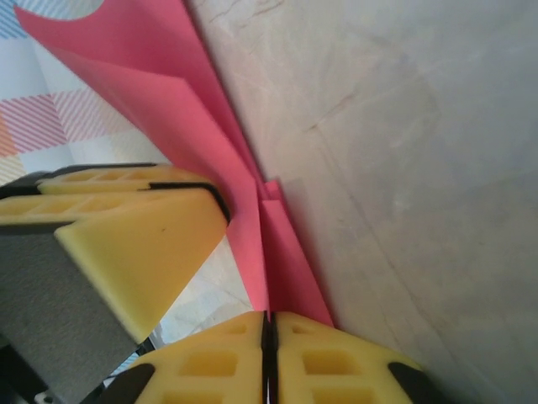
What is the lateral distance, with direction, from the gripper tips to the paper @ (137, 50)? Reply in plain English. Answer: The off-center distance of the paper @ (137, 50) from the gripper centerline is 4.3 cm to the left.
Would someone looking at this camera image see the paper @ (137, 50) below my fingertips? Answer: No.
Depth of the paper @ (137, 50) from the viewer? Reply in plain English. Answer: The depth at the paper @ (137, 50) is 10.7 cm.
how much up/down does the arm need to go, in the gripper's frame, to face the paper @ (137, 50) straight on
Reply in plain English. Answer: In the gripper's frame, the paper @ (137, 50)'s up/down displacement from the approach line is 7.0 cm up.
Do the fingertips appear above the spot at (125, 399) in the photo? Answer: Yes.
